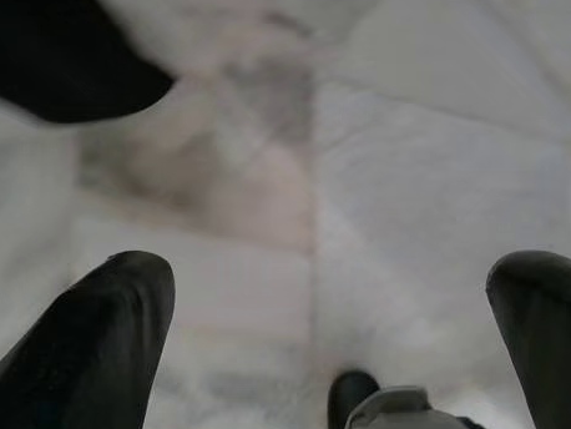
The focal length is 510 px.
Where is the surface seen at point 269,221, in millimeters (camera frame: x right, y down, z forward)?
(-20, 10, 639)

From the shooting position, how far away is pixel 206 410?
2.022ft

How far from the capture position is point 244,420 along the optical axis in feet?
2.00

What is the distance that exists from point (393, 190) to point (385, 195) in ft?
0.04

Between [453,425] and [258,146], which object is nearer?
[453,425]

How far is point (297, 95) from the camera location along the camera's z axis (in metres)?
0.66

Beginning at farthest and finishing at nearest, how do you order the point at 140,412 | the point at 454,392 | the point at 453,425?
the point at 454,392 → the point at 453,425 → the point at 140,412

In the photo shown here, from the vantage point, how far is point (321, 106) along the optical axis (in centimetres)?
65.2

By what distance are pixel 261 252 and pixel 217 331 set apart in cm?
11.2

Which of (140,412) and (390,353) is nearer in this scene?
(140,412)

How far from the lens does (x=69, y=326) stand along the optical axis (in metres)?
0.07

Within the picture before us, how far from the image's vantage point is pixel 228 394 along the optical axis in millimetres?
615

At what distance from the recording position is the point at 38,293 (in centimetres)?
68.3

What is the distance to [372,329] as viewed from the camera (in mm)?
607

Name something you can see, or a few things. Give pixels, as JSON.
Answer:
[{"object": "black garment", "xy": [10, 31]}]

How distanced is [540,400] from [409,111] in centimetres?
59.1

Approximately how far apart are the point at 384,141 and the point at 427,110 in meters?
0.07

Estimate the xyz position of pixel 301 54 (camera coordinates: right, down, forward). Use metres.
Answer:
(0.020, -0.207, 0.670)
